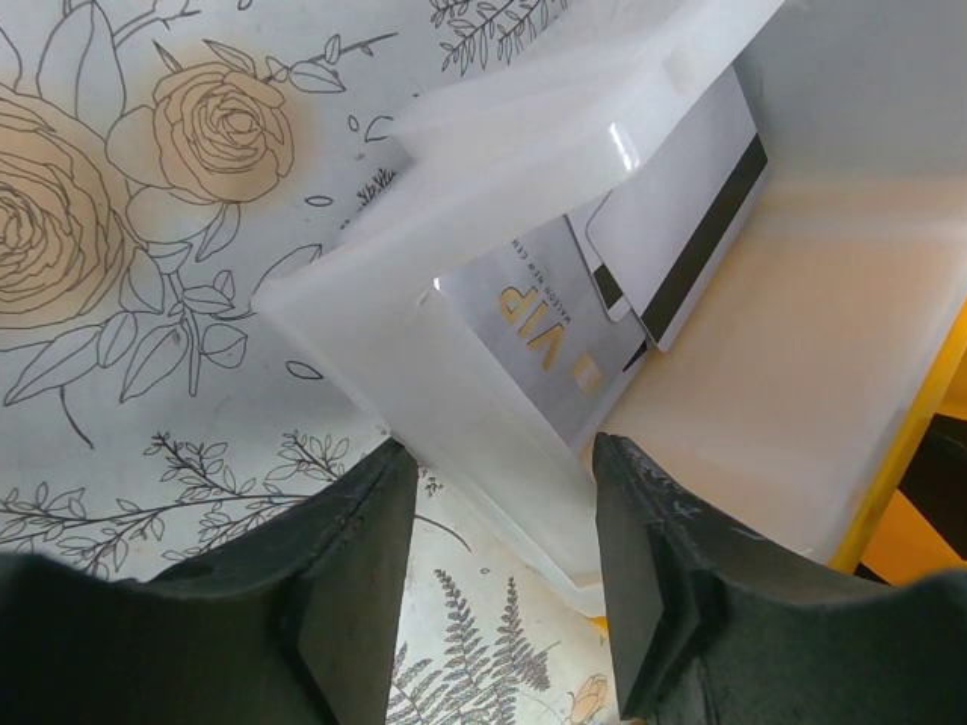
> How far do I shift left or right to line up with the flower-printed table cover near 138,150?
Left by 6.7 centimetres
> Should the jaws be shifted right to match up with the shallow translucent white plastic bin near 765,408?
Yep
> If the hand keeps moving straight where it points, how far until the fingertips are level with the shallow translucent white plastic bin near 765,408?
2.6 centimetres
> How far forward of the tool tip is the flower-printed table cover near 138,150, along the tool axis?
2.4 centimetres
